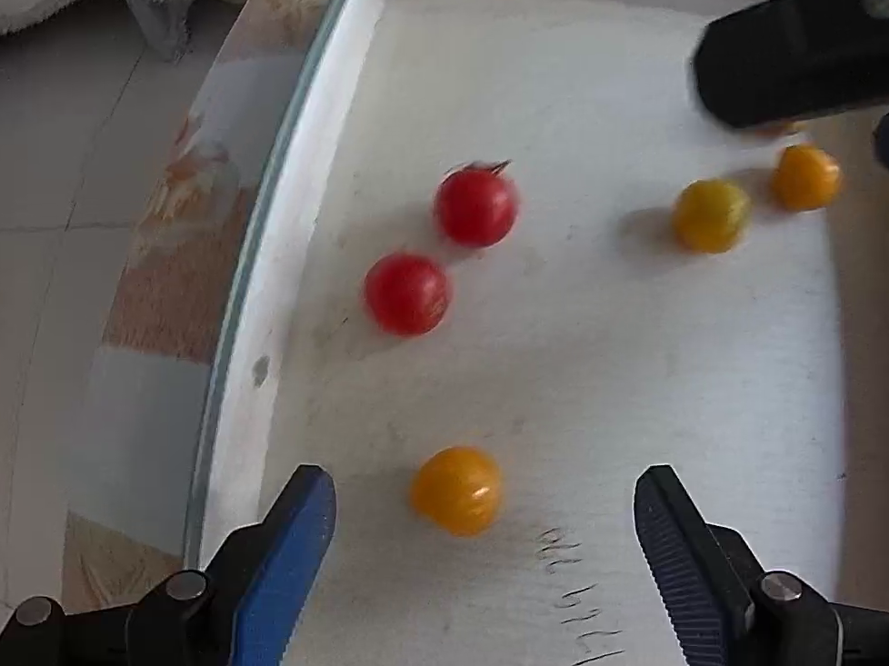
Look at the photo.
If the photo is trimmed a little at a time from the top, which of the yellow-orange tomato at (456, 489) or the red cherry tomato at (476, 206) gets cut off first?
Options: the yellow-orange tomato | the red cherry tomato
the red cherry tomato
Suppose the image is a map with north at the bottom. Is the red cherry tomato at (476, 206) north of the yellow-orange tomato at (456, 489)?
Options: yes | no
no
